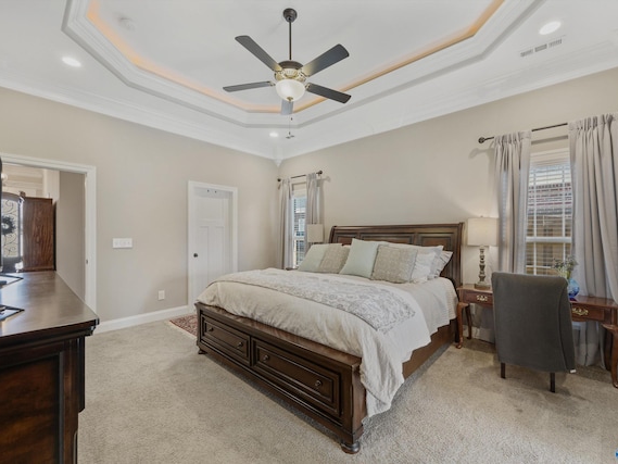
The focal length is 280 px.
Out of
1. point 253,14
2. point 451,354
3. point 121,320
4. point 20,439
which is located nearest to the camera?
point 20,439

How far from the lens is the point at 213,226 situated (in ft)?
16.4

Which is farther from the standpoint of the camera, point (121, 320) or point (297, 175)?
point (297, 175)

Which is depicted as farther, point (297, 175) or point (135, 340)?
point (297, 175)

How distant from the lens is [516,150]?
3123mm

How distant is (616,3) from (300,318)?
11.4 feet

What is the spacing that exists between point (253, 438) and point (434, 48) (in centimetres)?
378

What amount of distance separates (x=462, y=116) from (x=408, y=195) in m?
1.17

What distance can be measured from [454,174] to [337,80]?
6.27ft

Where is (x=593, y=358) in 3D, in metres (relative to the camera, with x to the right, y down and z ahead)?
(2.76, 1.22, 2.72)

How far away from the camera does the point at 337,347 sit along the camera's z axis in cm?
192

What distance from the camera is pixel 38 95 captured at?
334cm

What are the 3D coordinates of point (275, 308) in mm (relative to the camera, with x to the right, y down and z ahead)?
(-279, 633, 2370)

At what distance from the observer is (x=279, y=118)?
456cm

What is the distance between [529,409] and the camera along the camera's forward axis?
2.10m

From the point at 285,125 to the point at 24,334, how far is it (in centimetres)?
442

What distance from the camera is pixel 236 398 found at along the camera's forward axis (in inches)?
89.9

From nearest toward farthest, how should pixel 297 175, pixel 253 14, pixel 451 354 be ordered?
pixel 253 14 < pixel 451 354 < pixel 297 175

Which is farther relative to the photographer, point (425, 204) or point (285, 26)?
point (425, 204)

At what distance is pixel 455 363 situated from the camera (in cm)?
283

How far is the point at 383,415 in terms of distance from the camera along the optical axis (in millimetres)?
2049

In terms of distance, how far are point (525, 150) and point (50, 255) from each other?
6.49 meters

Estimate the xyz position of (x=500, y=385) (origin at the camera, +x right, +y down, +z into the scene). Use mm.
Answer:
(1647, 1317, 2429)
